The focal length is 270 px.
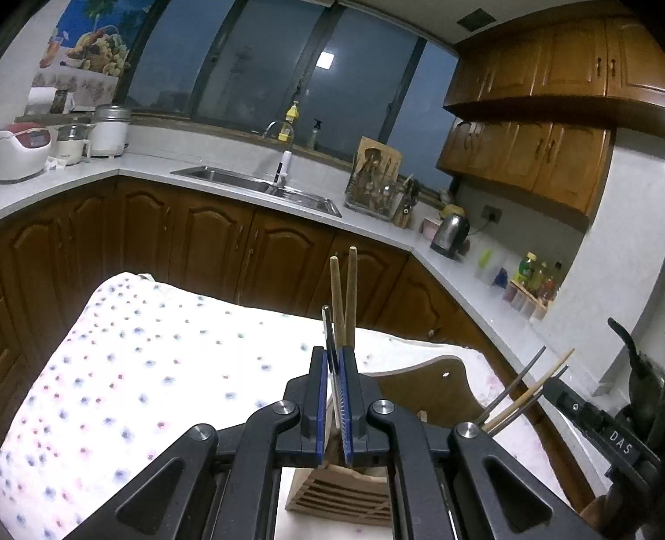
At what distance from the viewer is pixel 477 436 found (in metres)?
0.060

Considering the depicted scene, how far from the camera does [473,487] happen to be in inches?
1.77

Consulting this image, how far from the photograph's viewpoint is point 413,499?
0.044 m

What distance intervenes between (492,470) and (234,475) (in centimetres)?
6.6

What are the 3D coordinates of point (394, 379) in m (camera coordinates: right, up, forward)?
(0.056, -0.099, 0.237)

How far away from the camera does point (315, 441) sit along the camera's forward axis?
0.067 m

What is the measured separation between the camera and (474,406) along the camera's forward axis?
245 millimetres

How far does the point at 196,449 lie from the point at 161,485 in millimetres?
15

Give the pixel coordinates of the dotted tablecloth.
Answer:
[152,381]

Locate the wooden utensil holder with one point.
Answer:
(346,490)

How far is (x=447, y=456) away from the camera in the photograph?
0.062 meters

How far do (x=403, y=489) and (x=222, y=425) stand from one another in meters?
0.297

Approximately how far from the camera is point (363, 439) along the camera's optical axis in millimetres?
68

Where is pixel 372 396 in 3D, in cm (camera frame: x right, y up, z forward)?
(1.4, -4.2, 8.7)

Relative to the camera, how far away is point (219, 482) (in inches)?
2.16

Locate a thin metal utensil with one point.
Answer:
(327, 332)
